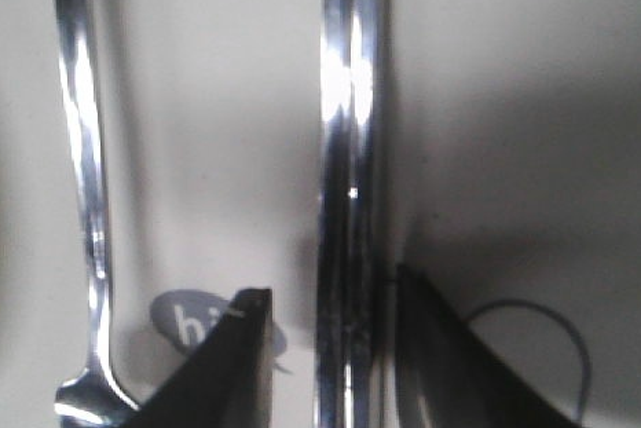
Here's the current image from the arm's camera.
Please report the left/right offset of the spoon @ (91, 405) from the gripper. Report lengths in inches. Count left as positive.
2.1
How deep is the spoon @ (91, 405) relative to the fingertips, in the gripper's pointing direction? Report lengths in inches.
0.7
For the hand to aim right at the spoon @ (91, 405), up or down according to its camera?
down
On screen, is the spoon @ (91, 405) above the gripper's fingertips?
no
